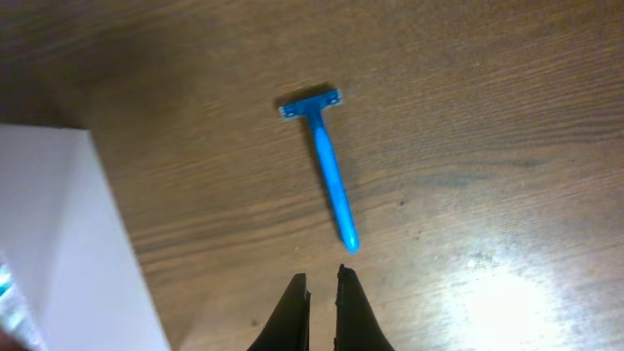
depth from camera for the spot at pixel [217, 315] roughly 24.4 centimetres
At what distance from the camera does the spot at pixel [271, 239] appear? roughly 23.7 centimetres
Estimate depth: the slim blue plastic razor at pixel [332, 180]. roughly 22.0 centimetres
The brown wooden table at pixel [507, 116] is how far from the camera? roughly 22.3 centimetres
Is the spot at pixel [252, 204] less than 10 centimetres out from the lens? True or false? false
